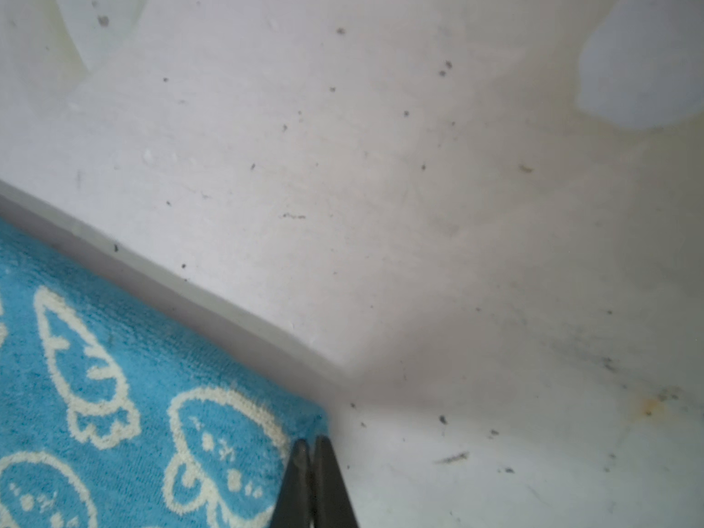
[request] Give the depth of the spot at (x=126, y=165) relative to the camera. [centimeters]
[reply] 9.5
[request] what depth is the spot at (x=248, y=380) at
[centimeters]
[reply] 9.8
[request] how far between the spot at (x=46, y=32) and the towel seen at (x=72, y=393)
[centimeters]
[reply] 11.4
